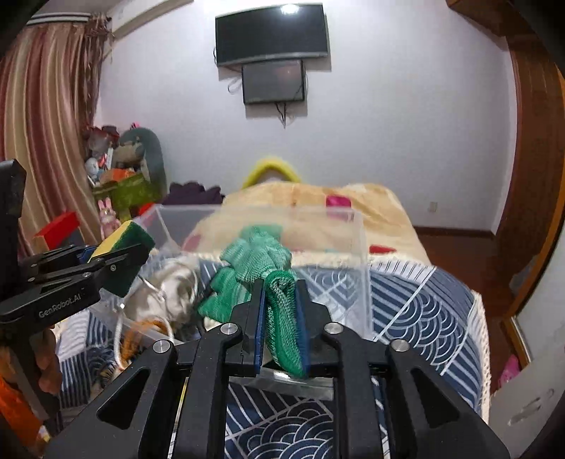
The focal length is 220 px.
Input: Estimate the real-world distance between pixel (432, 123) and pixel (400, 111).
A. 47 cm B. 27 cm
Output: B
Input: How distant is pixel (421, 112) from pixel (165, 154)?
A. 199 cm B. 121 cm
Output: A
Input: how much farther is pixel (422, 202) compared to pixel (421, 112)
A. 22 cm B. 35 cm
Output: B
